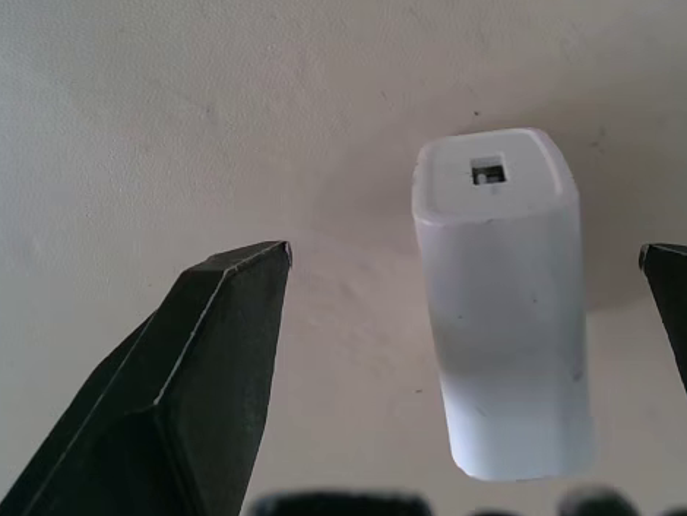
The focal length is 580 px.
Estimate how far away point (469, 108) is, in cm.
11.0
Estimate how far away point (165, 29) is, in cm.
10.6
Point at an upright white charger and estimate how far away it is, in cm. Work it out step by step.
Pixel: (505, 296)
Edge pixels: (430, 315), (582, 296)
Apparent span = sqrt((582 - 430)^2 + (315 - 296)^2) = 153 px
Actual span: about 2.3 cm
Depth = focal length * actual span / apparent span = 580 * 2.3 / 153 = 8.7 cm
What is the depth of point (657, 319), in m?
0.12
